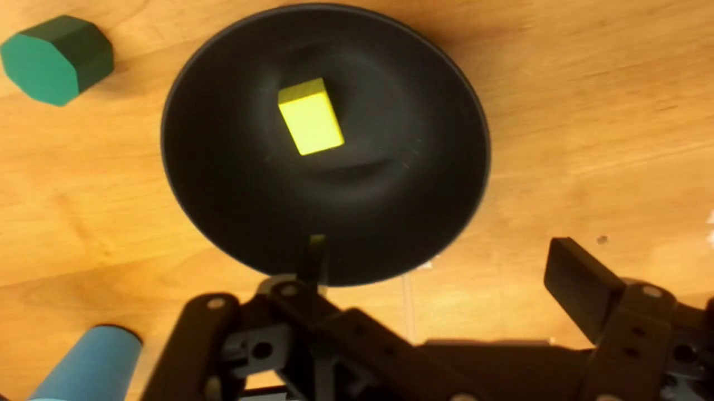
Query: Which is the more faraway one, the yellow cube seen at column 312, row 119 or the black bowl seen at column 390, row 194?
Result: The black bowl
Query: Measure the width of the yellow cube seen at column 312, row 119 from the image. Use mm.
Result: 29 millimetres
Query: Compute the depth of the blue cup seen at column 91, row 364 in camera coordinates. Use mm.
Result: 372 millimetres
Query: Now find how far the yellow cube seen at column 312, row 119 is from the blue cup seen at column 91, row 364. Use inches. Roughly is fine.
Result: 13 inches
